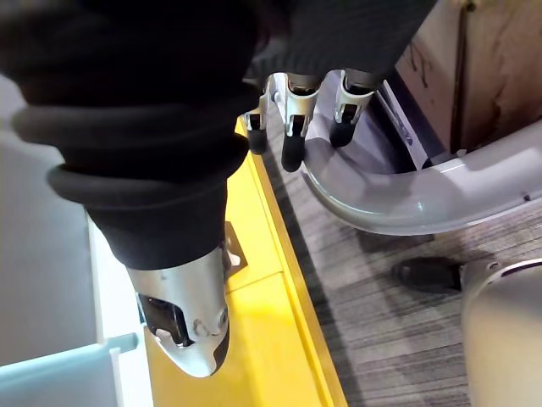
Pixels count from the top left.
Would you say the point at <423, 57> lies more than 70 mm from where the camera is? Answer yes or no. Yes
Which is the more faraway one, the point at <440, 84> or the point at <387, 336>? The point at <387, 336>
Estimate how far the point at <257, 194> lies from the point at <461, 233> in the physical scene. 405 mm
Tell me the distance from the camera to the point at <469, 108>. 120 mm
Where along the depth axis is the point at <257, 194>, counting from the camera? 513 mm
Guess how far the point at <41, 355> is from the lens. 688 mm
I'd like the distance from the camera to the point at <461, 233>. 499 mm
